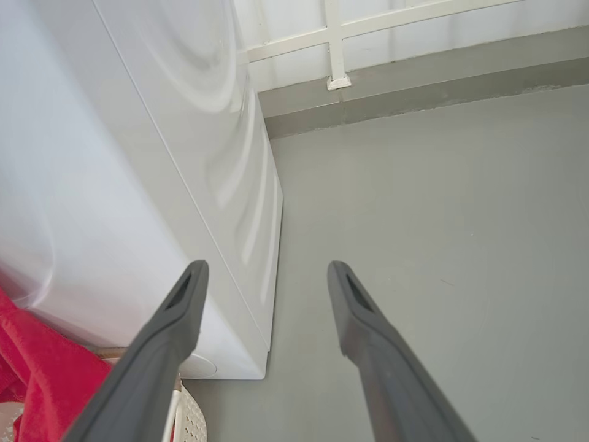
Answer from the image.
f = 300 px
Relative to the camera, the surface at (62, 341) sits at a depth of three hundred millimetres.
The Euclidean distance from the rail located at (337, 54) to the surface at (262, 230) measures six hundred sixty-three millimetres.
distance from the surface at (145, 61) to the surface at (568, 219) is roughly six hundred fifty-seven millimetres
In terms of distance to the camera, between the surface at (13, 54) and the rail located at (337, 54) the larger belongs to the rail located at (337, 54).
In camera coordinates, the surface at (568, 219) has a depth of five hundred thirty-five millimetres.
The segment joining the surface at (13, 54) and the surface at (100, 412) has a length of one hundred seventy-two millimetres.
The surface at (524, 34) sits nine hundred seventy-two millimetres from the camera.
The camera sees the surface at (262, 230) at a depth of four hundred eighty-nine millimetres.
